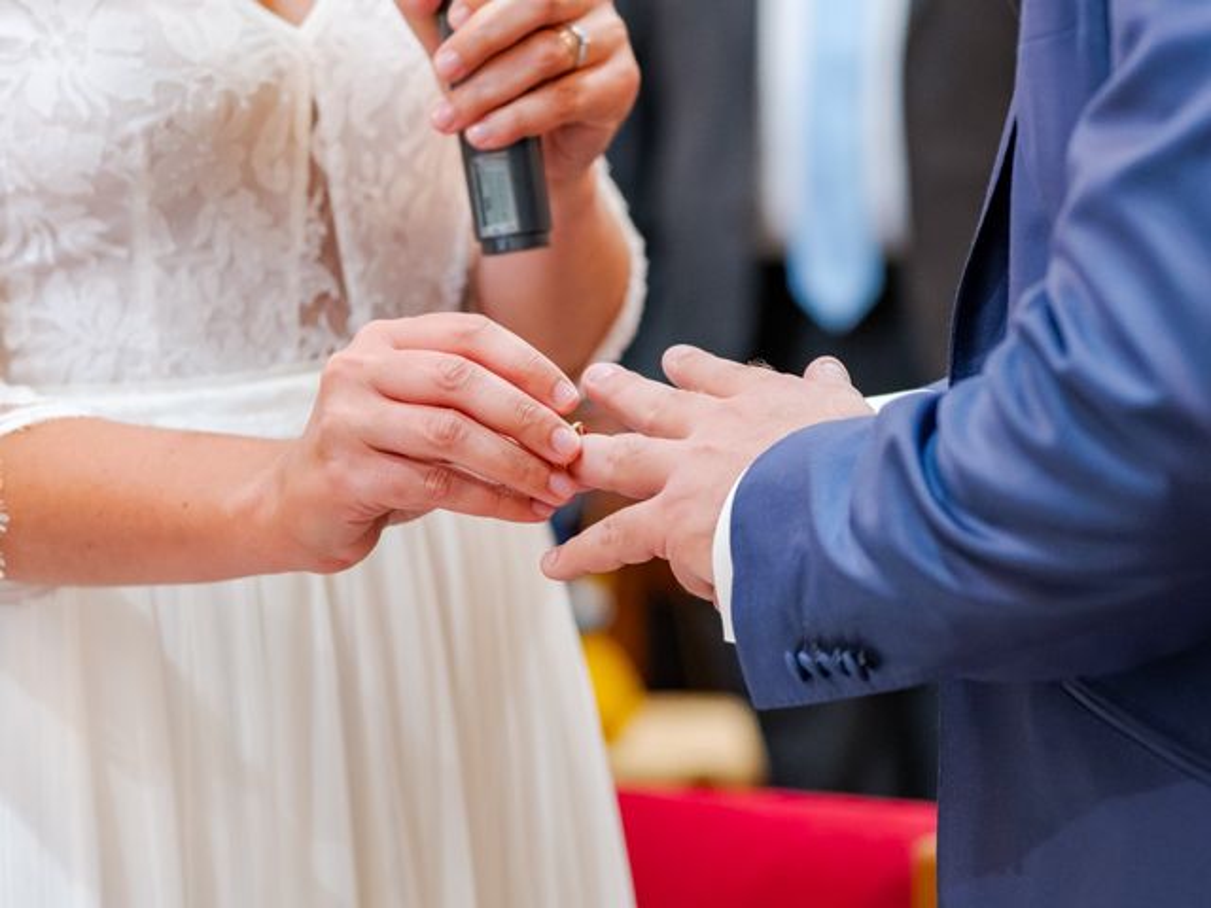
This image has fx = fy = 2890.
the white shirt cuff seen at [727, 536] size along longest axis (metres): 0.12
